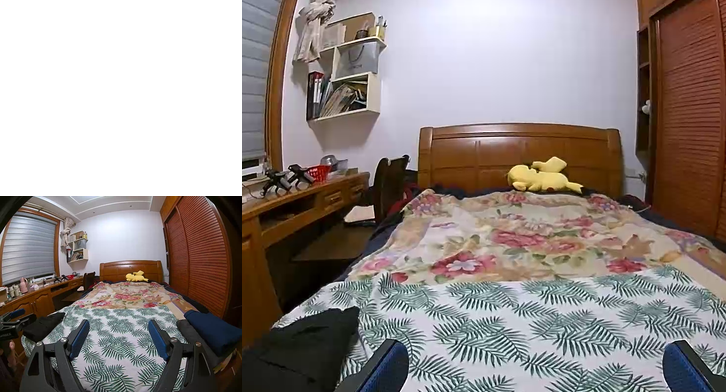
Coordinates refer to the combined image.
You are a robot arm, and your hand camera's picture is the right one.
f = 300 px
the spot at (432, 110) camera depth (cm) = 223
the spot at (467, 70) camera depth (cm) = 218
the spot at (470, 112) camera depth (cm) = 222
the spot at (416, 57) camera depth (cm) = 219
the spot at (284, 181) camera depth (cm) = 152
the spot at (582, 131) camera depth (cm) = 219
